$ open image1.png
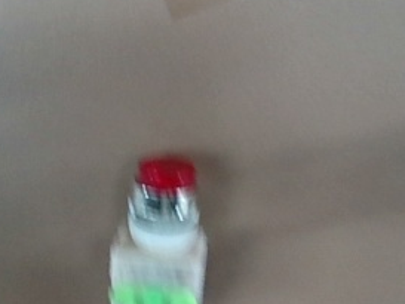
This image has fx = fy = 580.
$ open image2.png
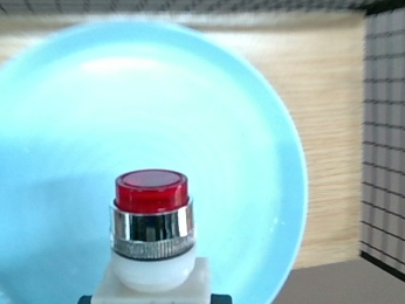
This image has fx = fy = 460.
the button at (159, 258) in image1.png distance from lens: 9.0 inches
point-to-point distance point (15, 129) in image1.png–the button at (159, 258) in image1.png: 3.2 inches
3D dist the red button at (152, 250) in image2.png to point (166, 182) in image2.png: 0.9 inches
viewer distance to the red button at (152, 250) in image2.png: 5.5 inches
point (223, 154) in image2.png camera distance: 10.3 inches
